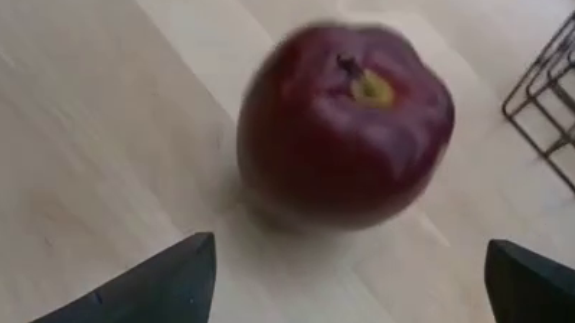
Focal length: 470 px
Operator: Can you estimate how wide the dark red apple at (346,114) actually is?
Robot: 2.6in
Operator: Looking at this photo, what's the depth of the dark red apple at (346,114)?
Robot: 5.2in
